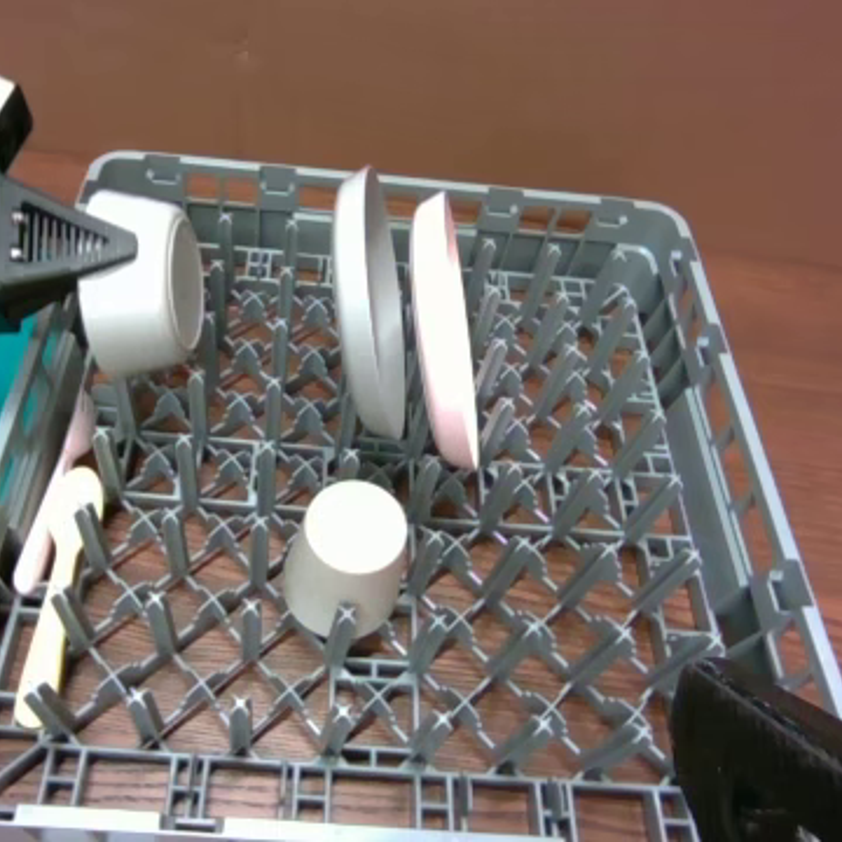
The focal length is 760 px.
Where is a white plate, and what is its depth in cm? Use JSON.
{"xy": [366, 288], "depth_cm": 42.8}
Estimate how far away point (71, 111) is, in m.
0.734
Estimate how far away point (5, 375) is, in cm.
60.2
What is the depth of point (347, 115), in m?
0.699
